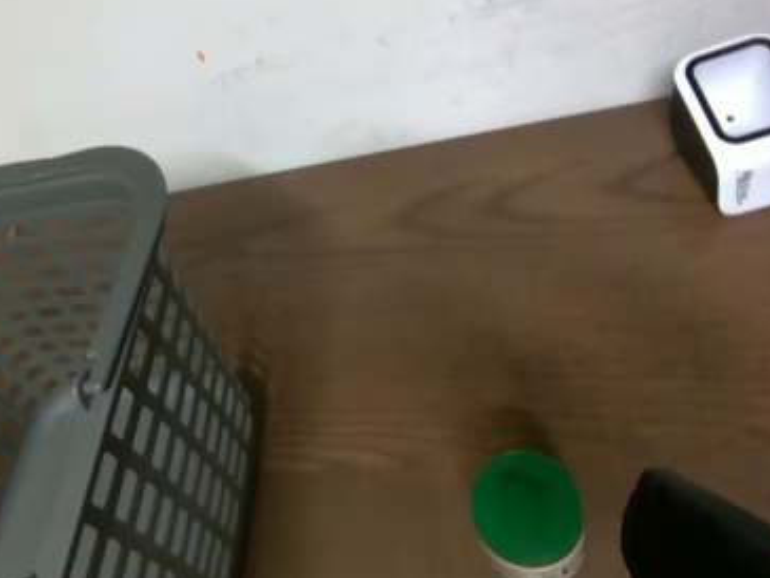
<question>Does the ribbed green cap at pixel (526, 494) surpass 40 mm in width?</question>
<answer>Yes</answer>
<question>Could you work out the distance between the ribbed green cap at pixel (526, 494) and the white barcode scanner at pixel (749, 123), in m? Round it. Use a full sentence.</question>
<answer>As the crow flies, the ribbed green cap at pixel (526, 494) to the white barcode scanner at pixel (749, 123) is 0.35 m.</answer>
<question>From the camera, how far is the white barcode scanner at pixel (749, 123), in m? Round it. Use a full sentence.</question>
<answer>Looking through the camera, the white barcode scanner at pixel (749, 123) is about 0.53 m away.</answer>
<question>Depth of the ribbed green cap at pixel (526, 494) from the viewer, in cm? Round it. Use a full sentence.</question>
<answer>In this image, the depth of the ribbed green cap at pixel (526, 494) is roughly 41 cm.</answer>
